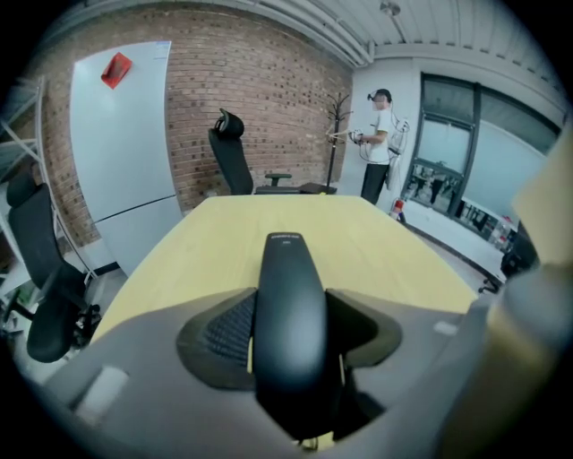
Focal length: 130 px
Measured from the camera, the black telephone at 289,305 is 3.2 inches away.
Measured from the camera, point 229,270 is 6.9 inches away.
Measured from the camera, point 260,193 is 26.2 inches away.
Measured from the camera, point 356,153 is 81.0 inches away.
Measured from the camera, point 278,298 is 3.3 inches away.
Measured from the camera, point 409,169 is 61.3 inches away.
